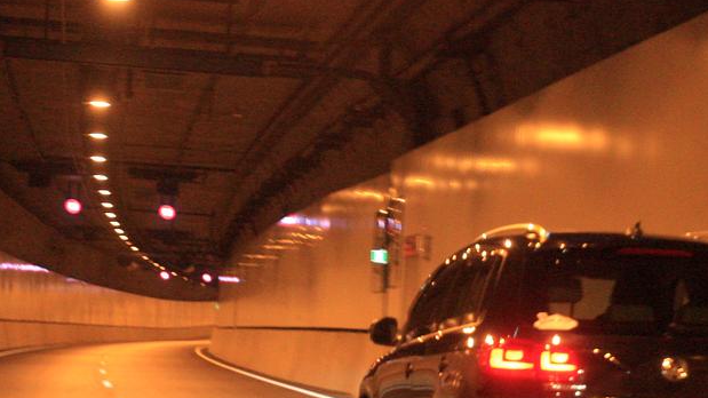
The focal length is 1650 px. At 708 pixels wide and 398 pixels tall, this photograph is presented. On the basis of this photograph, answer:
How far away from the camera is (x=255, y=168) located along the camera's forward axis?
4786 cm

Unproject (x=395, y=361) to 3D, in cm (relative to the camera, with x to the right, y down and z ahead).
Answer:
(27, 107, 1079)

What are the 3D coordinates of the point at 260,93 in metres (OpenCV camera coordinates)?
(-1.95, -2.20, 34.31)

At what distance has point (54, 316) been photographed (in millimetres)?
74327

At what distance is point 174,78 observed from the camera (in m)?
32.1

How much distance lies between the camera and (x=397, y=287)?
2729 cm

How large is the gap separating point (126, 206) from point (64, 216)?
6588 millimetres

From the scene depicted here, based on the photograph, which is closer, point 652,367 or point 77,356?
point 652,367

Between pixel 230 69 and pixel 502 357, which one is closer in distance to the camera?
pixel 502 357

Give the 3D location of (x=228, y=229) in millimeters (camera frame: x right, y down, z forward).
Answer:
(-5017, 1209, 65606)

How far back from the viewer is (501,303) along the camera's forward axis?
8636mm

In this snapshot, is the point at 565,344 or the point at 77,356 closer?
the point at 565,344

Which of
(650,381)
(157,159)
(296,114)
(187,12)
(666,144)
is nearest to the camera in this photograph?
(650,381)

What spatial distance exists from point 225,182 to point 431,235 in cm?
2893

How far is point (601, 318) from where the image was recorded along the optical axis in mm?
8510

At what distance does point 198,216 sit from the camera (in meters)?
67.5

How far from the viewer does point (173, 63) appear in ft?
87.9

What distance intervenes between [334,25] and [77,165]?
2369cm

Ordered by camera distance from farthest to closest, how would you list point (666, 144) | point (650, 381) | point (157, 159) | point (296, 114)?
point (157, 159)
point (296, 114)
point (666, 144)
point (650, 381)

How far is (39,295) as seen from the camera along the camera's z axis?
70.4m

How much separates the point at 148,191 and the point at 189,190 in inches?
62.4

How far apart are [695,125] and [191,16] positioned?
12909 millimetres

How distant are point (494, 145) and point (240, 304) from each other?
36741mm
